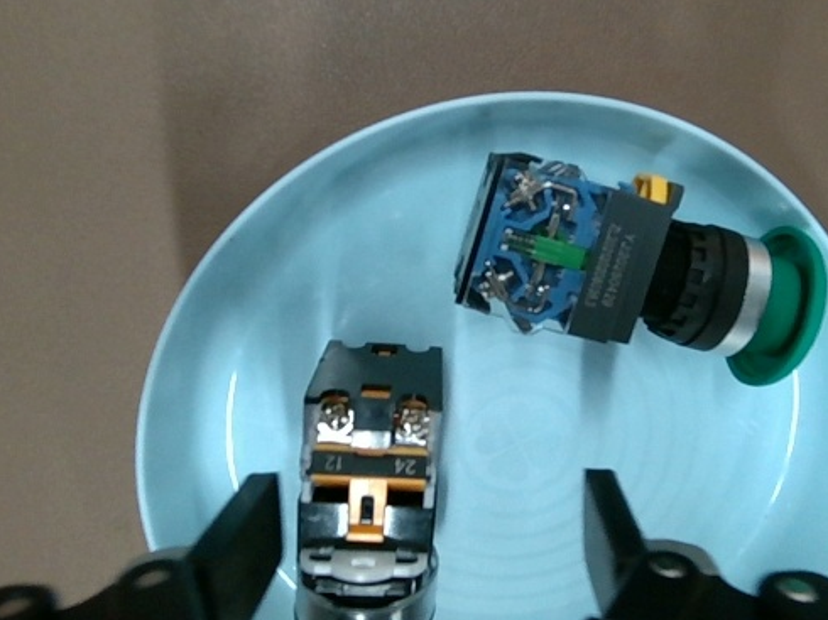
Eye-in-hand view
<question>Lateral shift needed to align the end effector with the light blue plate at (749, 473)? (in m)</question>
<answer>0.089 m right</answer>
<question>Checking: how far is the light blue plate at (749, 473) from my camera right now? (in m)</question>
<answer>0.187 m</answer>
